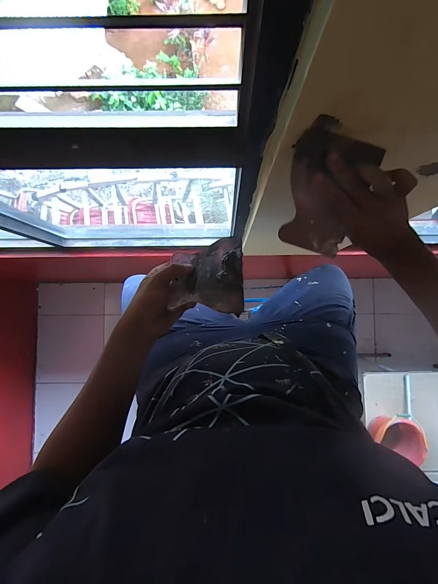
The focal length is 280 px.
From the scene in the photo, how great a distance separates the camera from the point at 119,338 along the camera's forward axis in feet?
1.22

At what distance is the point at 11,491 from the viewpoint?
0.30 m

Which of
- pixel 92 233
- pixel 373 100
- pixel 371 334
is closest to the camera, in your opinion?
pixel 373 100

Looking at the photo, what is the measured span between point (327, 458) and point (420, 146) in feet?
2.19

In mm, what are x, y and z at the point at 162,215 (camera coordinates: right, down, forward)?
(-408, -545, 2014)

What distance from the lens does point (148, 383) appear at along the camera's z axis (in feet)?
1.69

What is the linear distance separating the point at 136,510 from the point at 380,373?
1968 mm

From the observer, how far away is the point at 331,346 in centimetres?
52.6

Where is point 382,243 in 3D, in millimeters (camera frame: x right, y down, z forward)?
(216, -64, 374)

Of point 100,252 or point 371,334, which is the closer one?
point 100,252

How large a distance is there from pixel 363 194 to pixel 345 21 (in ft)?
1.78

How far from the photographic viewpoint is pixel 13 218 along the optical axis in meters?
0.85

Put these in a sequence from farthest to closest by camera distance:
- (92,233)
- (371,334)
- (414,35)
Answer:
(371,334) → (92,233) → (414,35)

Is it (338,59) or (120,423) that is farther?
(338,59)

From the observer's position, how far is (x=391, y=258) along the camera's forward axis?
0.38m

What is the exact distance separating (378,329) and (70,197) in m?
2.90

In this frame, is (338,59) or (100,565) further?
(338,59)

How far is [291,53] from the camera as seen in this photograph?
257 millimetres

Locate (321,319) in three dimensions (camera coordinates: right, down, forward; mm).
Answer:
(202, 55, 558)

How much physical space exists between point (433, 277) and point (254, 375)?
25.8 centimetres

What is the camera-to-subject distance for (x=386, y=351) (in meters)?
2.42

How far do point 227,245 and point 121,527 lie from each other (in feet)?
1.04

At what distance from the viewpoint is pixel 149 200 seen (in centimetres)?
212.7
